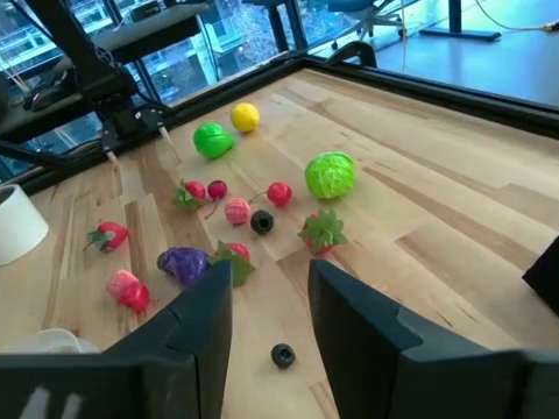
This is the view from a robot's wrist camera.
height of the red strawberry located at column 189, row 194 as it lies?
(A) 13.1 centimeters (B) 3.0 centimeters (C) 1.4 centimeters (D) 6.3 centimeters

(B)

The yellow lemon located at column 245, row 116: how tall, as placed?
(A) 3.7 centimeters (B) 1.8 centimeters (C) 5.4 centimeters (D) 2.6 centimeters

(A)

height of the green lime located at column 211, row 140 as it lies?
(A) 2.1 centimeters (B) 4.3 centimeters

(B)

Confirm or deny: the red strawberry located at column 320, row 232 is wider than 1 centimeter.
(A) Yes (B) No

(A)

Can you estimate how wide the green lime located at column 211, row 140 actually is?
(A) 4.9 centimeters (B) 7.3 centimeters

(A)

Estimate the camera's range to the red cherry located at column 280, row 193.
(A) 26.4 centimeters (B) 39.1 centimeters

(B)

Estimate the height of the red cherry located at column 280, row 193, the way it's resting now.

2.0 centimeters

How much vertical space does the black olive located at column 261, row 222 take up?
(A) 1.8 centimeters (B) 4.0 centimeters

(A)

